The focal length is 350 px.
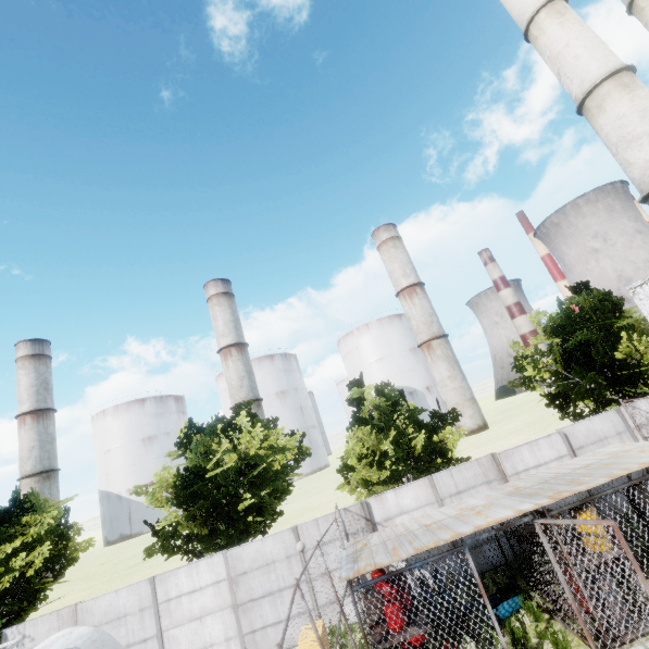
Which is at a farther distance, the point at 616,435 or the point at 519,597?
the point at 616,435

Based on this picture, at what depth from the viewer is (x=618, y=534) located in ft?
24.1

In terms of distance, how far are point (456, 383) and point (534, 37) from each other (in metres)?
48.8

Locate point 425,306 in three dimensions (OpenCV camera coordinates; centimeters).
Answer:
(1867, -342, 6405)

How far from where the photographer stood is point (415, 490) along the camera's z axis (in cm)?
1430

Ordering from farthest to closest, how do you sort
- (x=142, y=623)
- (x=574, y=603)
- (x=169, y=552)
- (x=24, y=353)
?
(x=24, y=353), (x=169, y=552), (x=142, y=623), (x=574, y=603)

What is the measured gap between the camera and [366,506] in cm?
1420

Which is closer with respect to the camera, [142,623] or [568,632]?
[568,632]

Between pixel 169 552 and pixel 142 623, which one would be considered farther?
pixel 169 552

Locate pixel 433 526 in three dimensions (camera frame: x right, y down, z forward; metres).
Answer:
(3.20, 5.95, 10.33)

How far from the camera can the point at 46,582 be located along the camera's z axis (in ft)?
55.7

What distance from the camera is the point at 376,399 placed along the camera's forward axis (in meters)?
17.9

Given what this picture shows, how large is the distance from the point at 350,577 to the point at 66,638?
706 centimetres

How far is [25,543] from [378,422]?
17.2 meters

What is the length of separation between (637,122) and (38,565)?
3412cm

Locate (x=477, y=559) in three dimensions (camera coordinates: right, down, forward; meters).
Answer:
(5.89, 9.02, 13.50)

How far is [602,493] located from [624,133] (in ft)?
57.5

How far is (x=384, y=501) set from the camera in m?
14.2

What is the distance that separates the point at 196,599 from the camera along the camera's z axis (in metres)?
13.5

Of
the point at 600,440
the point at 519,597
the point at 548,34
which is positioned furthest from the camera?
the point at 548,34

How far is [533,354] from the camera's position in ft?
61.8

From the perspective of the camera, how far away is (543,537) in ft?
28.5

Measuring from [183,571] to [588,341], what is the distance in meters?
21.7
